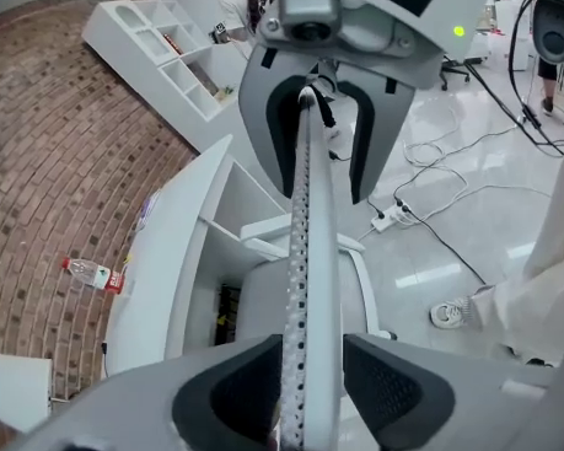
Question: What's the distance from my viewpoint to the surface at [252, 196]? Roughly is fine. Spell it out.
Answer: ninety-one centimetres

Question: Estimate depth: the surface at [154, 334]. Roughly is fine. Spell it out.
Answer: thirty-four centimetres

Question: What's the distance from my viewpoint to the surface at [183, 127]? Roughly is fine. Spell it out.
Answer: one hundred twenty-eight centimetres

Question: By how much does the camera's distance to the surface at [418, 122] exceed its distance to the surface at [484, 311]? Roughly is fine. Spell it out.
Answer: seventy-two centimetres

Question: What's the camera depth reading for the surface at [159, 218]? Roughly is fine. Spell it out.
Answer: seventy centimetres

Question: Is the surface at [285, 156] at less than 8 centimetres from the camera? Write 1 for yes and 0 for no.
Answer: 0

